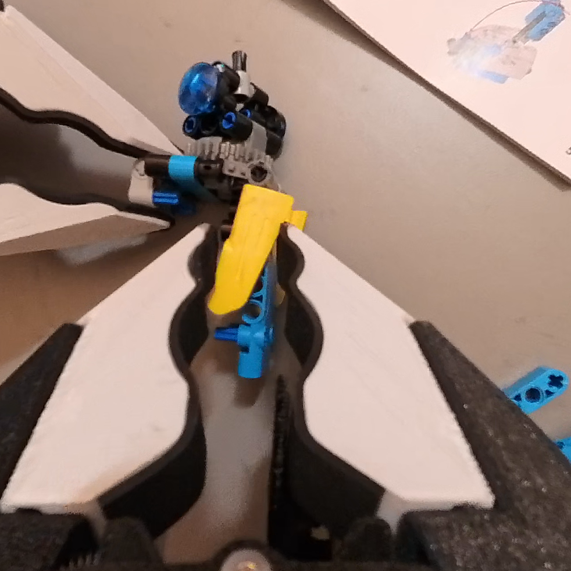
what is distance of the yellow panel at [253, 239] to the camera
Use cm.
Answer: I'd say 13.4 centimetres.
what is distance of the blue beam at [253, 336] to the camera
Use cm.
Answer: I'd say 14.3 centimetres.
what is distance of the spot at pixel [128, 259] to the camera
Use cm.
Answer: I'd say 17.8 centimetres.
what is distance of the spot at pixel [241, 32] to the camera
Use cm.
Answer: I'd say 17.6 centimetres.
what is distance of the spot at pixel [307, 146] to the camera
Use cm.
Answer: I'd say 17.2 centimetres.
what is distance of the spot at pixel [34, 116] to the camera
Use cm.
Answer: I'd say 12.4 centimetres.
